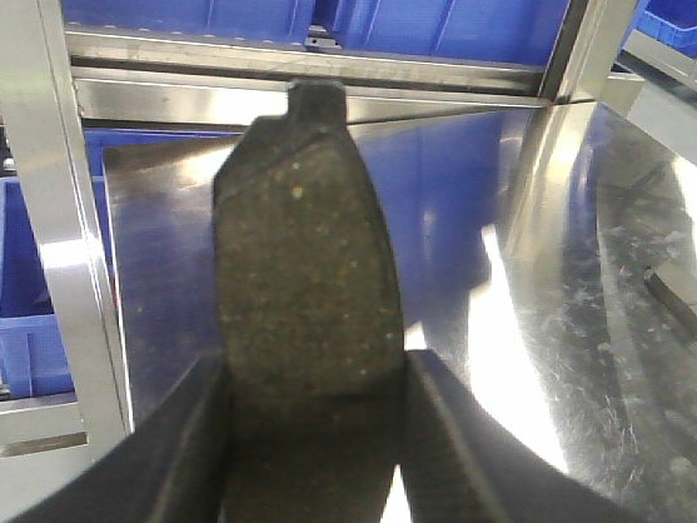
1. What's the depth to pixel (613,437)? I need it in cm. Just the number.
40.4
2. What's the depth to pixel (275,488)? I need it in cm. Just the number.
11.6
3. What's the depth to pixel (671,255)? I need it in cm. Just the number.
56.3
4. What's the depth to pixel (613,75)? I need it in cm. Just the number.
88.2
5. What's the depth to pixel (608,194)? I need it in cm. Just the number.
63.3
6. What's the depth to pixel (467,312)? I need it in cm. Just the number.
47.4
